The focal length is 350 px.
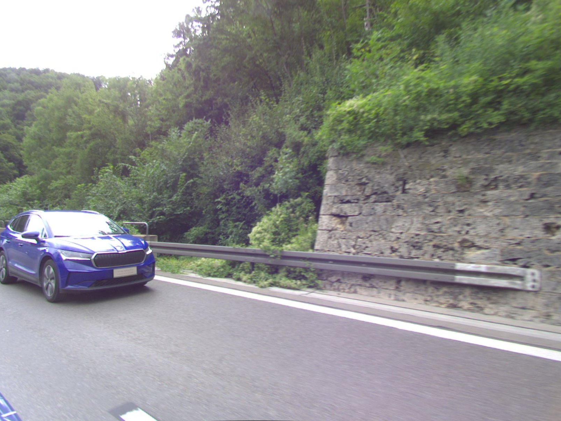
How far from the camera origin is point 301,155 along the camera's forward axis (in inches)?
435

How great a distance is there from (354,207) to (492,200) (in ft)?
7.58

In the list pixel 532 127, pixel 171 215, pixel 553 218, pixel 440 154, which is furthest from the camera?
pixel 171 215

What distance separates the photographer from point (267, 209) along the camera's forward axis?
11960 millimetres

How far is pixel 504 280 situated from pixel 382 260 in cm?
174

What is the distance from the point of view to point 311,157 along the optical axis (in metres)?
10.9

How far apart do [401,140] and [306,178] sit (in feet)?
13.6

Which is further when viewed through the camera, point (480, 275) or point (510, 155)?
point (510, 155)

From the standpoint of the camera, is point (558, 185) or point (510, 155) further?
point (510, 155)

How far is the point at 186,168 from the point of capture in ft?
50.1

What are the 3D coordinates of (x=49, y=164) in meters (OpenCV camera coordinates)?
(-24.06, -4.65, 34.84)

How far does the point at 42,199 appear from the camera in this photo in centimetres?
3175

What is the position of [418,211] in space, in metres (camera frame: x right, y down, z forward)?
(2.44, 0.02, 6.40)

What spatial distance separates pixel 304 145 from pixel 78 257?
22.8 ft

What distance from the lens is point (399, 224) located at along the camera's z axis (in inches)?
256

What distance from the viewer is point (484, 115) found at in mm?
6272

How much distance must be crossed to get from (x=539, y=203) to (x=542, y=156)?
2.58 ft

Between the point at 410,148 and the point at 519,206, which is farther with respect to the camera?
the point at 410,148

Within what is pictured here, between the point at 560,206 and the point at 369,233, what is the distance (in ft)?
9.20

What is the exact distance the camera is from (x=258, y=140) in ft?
39.7

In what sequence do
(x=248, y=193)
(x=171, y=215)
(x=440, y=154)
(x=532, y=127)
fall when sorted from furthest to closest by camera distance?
(x=171, y=215) > (x=248, y=193) > (x=440, y=154) > (x=532, y=127)

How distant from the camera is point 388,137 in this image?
24.1 feet

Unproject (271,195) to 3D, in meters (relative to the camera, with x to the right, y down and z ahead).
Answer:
(-0.32, -0.50, 12.23)
